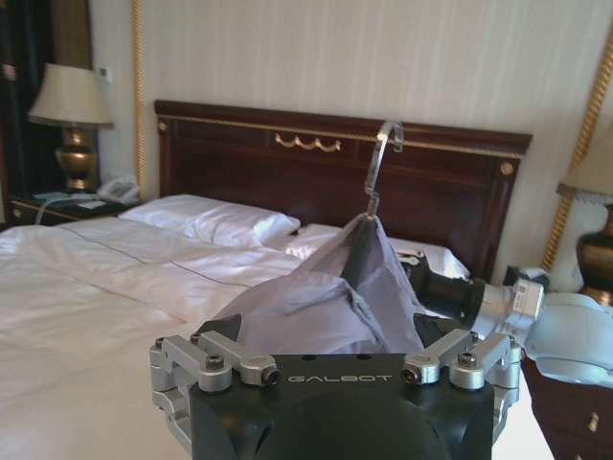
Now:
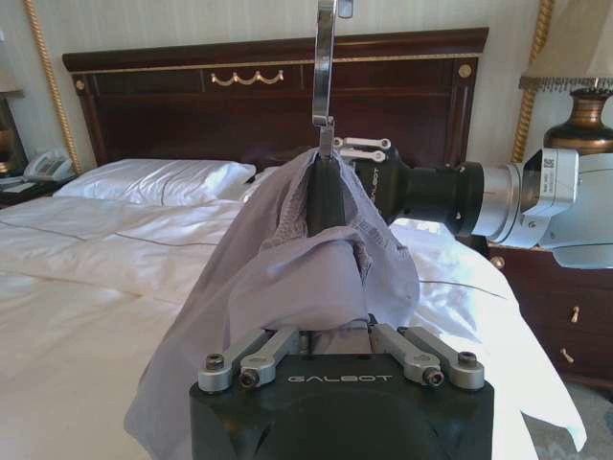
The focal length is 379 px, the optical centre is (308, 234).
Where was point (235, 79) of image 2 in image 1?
[296, 142]
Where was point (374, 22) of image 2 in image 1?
[428, 114]
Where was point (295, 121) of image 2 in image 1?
[343, 187]
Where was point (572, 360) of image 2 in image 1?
out of view
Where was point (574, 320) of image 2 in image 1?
[592, 428]
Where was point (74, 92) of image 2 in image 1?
[156, 131]
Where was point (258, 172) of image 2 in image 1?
[301, 226]
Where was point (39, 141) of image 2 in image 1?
[115, 167]
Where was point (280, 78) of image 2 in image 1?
[337, 148]
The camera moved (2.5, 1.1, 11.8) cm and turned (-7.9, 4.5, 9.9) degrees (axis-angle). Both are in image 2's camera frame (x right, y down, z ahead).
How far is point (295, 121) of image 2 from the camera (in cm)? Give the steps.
Same point in image 1: (343, 187)
Lens distortion: small
Without the rotation = (343, 187) rotated by (7.9, -4.5, -9.9) degrees = (300, 130)
Disparity in y = 130 - 121 = 9 px, too small to triangulate
Depth ≈ 171.4 cm
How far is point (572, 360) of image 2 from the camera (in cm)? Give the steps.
Same point in image 1: out of view, so can't triangulate
Depth ≈ 128.2 cm
